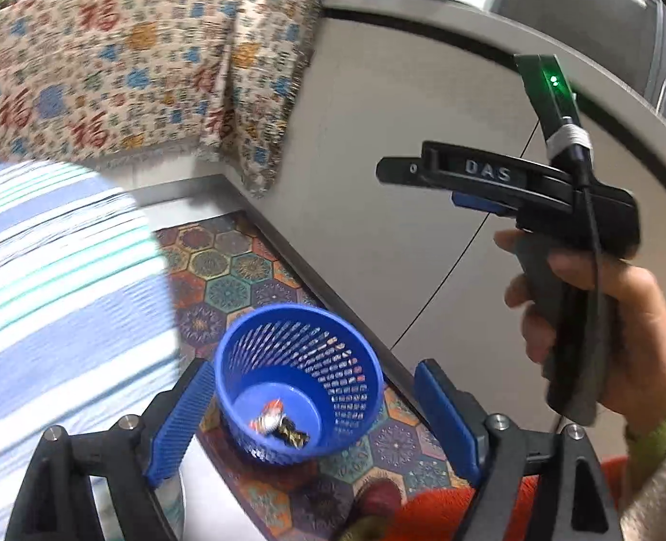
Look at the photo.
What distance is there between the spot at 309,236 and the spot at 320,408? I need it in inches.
Roughly 16.9 in
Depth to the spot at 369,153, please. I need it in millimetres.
Roughly 562 mm
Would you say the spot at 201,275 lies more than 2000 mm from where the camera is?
No
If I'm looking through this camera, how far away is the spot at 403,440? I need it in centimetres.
Roughly 60.4 cm
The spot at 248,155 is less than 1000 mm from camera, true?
Yes
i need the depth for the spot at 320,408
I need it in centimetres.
Roughly 57.4 cm
